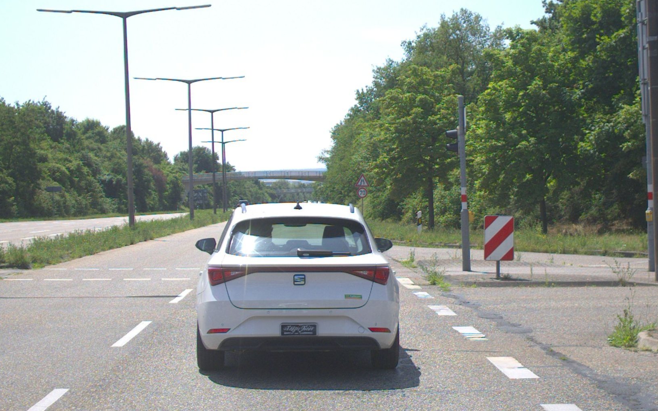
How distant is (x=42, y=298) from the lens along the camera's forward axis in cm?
2069

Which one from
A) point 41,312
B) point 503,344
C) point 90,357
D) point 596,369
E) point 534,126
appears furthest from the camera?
point 534,126

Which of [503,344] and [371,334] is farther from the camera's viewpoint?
[503,344]

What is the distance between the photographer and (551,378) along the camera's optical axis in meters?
11.4

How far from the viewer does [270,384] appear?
1112cm

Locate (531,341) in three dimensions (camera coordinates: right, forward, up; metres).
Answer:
(2.10, 14.35, -1.40)

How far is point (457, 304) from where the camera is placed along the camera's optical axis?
19.1 metres

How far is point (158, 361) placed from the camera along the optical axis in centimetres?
1279

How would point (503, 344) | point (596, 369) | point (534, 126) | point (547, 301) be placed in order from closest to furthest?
point (596, 369) < point (503, 344) < point (547, 301) < point (534, 126)

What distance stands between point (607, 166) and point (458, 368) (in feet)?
130

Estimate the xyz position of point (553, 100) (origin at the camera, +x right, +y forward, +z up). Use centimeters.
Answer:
(796, 4905, 371)

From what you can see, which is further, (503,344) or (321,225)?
(503,344)

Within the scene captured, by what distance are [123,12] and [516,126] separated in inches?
651

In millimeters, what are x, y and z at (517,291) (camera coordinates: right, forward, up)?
(2939, 21599, -1327)

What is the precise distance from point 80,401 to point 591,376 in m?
4.32

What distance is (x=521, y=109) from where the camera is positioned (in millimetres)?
50473

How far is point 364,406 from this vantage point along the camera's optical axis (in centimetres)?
1002

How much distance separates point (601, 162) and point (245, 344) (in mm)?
39539

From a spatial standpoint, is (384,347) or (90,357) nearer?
(384,347)

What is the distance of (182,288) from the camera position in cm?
2287

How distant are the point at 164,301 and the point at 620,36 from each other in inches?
1175

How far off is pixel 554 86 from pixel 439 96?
370 inches

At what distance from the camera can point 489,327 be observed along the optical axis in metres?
15.9
